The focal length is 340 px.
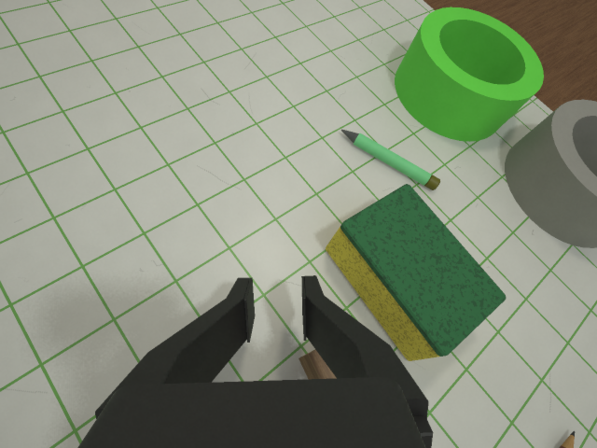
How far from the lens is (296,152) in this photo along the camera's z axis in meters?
0.258

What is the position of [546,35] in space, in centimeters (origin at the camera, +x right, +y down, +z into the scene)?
(148.4, -112.7, 204.1)

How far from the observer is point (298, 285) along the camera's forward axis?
21.3cm

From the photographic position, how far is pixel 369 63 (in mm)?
318

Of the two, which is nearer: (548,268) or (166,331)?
(166,331)

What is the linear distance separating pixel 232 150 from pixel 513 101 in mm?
215

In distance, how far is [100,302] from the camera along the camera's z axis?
0.616 ft

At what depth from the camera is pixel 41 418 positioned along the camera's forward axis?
6.36 inches

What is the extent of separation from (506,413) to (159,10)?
15.66 inches

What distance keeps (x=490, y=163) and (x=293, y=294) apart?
209 mm

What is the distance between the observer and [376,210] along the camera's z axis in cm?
20.0

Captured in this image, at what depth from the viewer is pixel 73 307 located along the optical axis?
184 millimetres

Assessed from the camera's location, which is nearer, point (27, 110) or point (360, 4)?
point (27, 110)

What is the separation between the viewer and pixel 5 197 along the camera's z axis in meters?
0.203

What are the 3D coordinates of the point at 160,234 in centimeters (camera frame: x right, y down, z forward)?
(-8.5, 0.7, 21.1)

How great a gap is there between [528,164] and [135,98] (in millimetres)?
303

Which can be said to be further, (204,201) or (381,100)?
(381,100)
